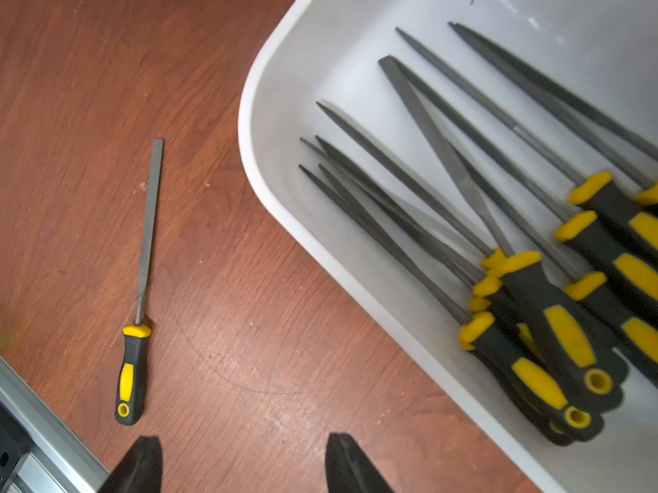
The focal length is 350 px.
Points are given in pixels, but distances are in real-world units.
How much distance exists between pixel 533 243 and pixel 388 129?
0.294ft

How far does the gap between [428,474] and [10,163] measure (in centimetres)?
32.9

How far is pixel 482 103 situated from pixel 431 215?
0.06 meters

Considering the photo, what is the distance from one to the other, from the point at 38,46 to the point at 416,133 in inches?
10.08

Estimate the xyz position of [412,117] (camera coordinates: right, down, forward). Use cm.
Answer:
(4.1, -6.3, 20.3)

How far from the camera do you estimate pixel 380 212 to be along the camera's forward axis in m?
0.20

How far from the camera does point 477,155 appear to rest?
202 mm

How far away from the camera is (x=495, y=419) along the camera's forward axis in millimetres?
141

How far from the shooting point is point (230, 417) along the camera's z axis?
204 millimetres

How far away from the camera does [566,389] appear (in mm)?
159

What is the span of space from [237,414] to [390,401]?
9.0cm

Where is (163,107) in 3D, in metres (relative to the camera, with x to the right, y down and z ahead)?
(-0.106, -0.083, 0.207)

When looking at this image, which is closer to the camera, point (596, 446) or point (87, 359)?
point (596, 446)

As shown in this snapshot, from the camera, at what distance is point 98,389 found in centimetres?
20.5

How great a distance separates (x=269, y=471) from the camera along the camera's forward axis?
204 mm

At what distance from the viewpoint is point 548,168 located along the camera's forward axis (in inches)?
7.93

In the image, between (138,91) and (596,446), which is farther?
(138,91)

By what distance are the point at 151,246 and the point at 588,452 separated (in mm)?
241

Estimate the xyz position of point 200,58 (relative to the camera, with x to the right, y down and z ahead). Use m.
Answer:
(-0.080, -0.109, 0.207)

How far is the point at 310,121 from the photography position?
204 millimetres
